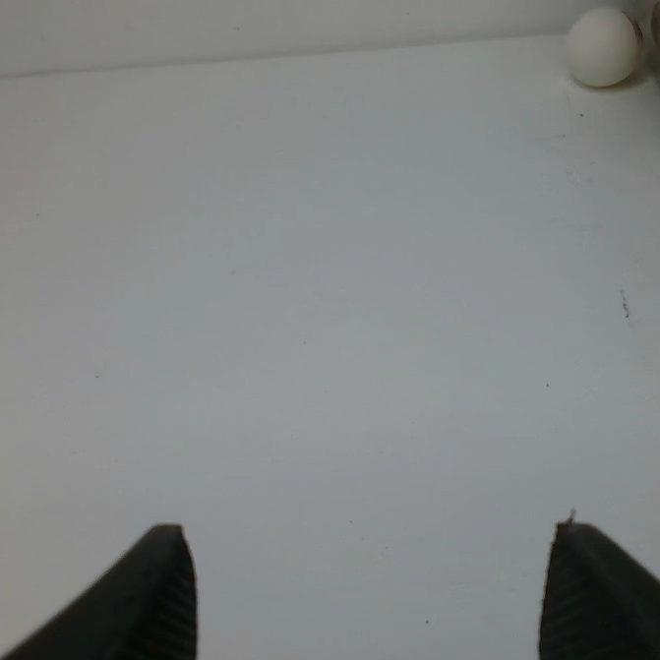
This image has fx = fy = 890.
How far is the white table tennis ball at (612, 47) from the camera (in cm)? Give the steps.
Real size: about 3.7 cm
Edge pixels: (567, 47), (641, 47)
Size in the image = 641 - 567 = 74 px
Depth = focal length * real size / size in the image = 890 * 3.7 / 74 = 44.5 cm
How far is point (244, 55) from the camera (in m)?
0.55
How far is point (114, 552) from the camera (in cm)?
27.8
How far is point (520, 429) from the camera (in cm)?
30.2
